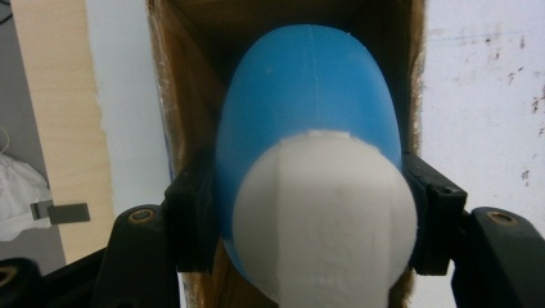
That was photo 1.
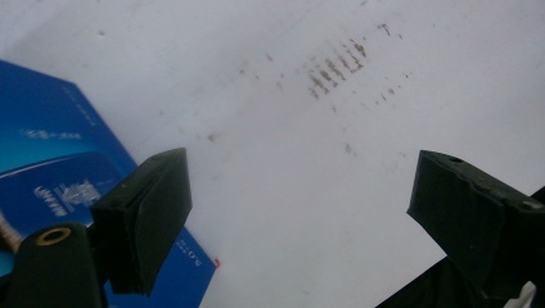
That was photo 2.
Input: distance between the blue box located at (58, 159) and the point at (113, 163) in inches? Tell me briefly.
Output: I'd say 2.4 in.
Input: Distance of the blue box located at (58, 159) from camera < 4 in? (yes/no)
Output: no
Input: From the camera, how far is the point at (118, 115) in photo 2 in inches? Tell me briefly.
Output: Looks like 11.4 in.
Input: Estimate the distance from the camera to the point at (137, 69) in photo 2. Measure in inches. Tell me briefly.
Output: 11.3 in, roughly.
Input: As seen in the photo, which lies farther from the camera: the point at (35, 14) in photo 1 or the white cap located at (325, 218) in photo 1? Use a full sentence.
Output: The point at (35, 14) in photo 1 is the more distant one.
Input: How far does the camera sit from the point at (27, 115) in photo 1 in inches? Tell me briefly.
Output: Maybe 37.7 in.
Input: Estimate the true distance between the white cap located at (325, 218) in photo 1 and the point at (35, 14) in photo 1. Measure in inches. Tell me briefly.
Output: roughly 14.1 in
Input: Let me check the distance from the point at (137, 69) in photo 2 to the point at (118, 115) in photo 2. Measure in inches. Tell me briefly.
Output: Straight line: 2.1 in.
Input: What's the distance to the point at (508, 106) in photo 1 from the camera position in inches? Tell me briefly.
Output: About 10.4 in.
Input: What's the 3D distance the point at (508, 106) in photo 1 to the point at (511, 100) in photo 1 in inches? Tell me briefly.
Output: Roughly 0.2 in.
